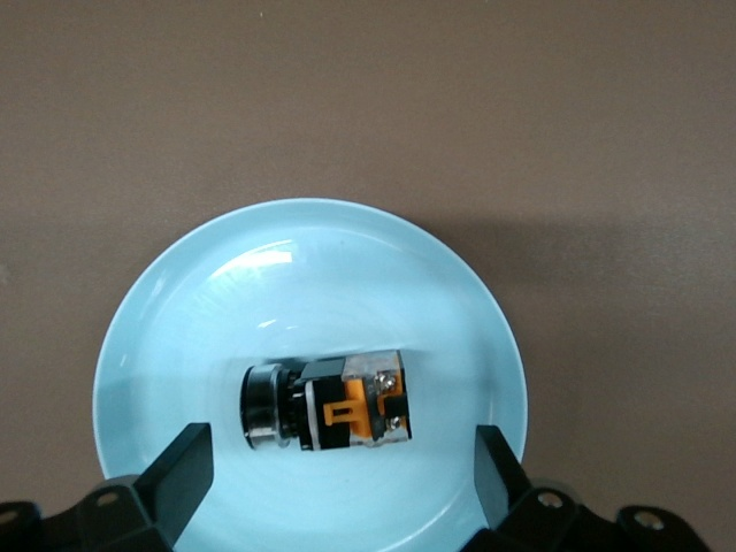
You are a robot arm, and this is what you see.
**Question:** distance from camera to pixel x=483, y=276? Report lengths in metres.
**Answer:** approx. 0.204m

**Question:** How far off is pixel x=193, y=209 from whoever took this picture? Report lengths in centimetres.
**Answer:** approx. 20.1cm

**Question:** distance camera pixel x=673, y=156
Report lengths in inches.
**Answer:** approx. 7.9in

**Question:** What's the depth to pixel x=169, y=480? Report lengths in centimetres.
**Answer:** approx. 11.9cm

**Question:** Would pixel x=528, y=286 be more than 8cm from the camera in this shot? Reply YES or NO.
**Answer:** YES

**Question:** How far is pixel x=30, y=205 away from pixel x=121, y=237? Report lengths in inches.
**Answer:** approx. 1.7in

